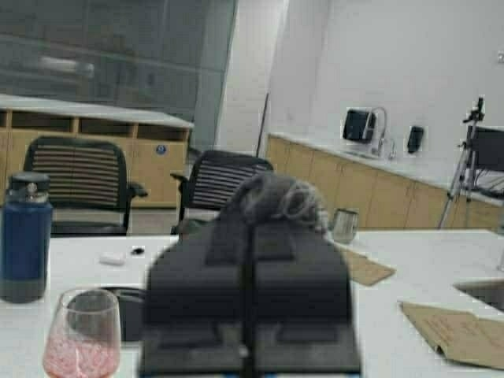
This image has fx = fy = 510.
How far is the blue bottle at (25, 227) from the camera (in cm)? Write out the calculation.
Actual span ≈ 24.6 cm
Endpoints: (20, 302), (30, 172)
Span in pixels = √((30 - 20)² + (302 - 172)²) = 130 px
Depth = focal length × actual span / span in pixels = 510 × 24.6 / 130 = 96.5 cm
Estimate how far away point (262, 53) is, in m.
5.643
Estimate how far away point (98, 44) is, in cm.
560.3
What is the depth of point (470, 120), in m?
3.167
